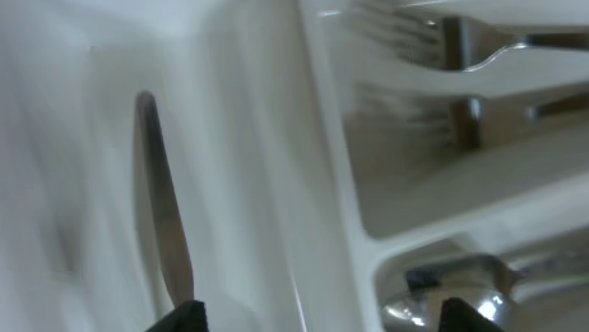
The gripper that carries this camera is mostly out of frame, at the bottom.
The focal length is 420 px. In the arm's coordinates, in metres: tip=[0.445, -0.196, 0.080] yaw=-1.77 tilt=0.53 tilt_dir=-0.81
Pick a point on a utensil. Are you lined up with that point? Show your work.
Utensil: pixel (165, 204)
Spot straight below the gripper: (260, 248)
Offset right in the picture ≈ -0.038 m
Offset up in the picture ≈ 0.020 m
Picture right, in the arm's axes = (cos(yaw), sin(yaw)) = (cos(-1.77), sin(-1.77)) = (-0.198, -0.980)
Picture up, in the arm's axes = (-sin(yaw), cos(yaw)) = (0.980, -0.198)
Move = offset right × picture right + offset up × picture up = -0.038 × (-0.198, -0.980) + 0.020 × (0.980, -0.198) = (0.027, 0.033) m
New position = tip + move = (0.445, -0.196) + (0.027, 0.033) = (0.472, -0.163) m
Distance to move = √(0.027² + 0.033²) = 0.043 m
Lined up (within 0.02 m)? 0.043 ≥ 0.02, so no
